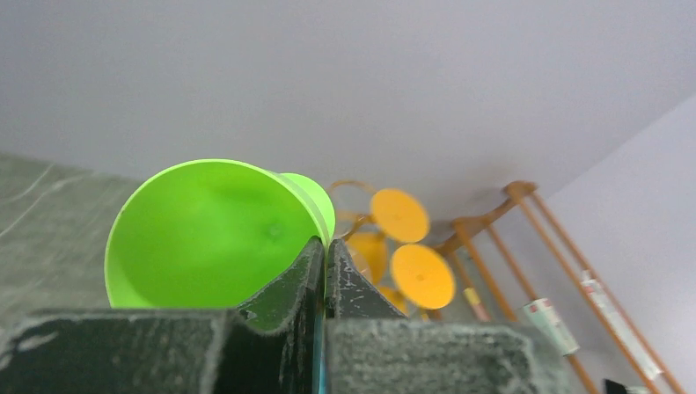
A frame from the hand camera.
How much farther into the scene does pixel x=442, y=145 lie than pixel x=164, y=89? Reply in plain English.
Answer: In this image, pixel x=442, y=145 is behind pixel x=164, y=89 by roughly 19.6 centimetres.
From the camera's viewpoint, is pixel x=586, y=168 closer in than pixel x=21, y=149?
Answer: no
Distance of pixel x=238, y=23 relative to pixel x=164, y=89? Reply in plain English.
Answer: Pixel x=238, y=23 lies at a distance from pixel x=164, y=89 of about 15.8 centimetres.
